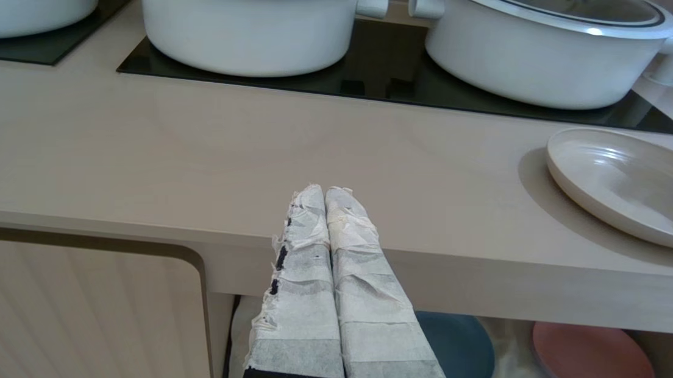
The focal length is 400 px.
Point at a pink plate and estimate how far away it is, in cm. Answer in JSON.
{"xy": [592, 364], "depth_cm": 74.1}
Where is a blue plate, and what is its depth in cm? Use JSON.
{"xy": [458, 353], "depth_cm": 74.4}
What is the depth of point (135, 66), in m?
0.538
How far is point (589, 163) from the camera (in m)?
0.478
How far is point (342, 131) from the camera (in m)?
0.474
